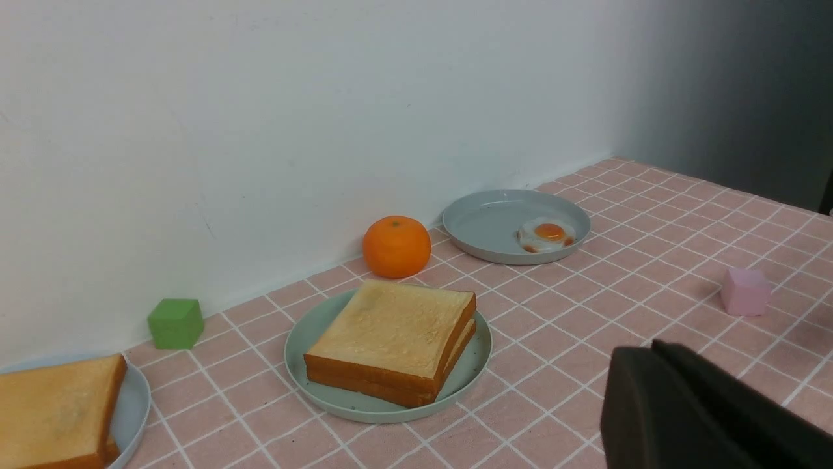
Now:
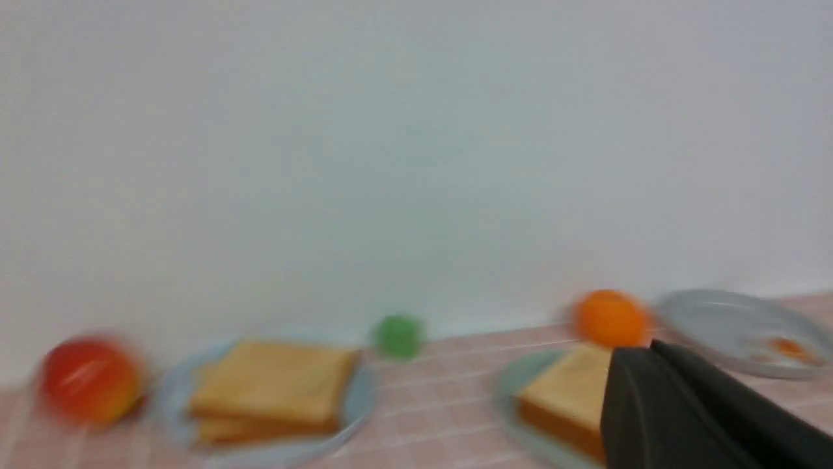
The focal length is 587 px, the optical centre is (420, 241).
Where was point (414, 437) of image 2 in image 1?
[205, 431]
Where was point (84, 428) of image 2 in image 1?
out of view
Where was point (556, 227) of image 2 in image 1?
[323, 166]
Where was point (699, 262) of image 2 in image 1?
[468, 168]
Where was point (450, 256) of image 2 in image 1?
[212, 223]
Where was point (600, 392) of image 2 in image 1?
[386, 330]
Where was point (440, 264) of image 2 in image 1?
[204, 233]
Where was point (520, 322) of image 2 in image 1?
[309, 269]
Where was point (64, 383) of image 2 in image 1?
out of view
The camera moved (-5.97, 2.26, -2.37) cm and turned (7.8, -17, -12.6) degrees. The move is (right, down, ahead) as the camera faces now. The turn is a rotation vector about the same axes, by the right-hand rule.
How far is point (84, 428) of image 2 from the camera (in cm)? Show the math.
Same point in image 1: out of view, so can't triangulate
Depth ≈ 48.9 cm
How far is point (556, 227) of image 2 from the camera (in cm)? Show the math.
Same point in image 1: (323, 166)
Lens distortion: small
Without the rotation = (323, 166) rotated by (-7.8, 17, 12.6) degrees = (507, 246)
Shift in x = 507 − 556 = -49 px
Pixels from centre = 507 − 420 = 87 px
Depth = (focal length × move right − pixels from centre × move ahead) ÷ shift = (587 × (-5.97) − 87 × (-2.37)) ÷ (-49) = (-3504.39 − (-206.19)) ÷ (-49) = -3298.2 ÷ (-49) = 67.3 cm
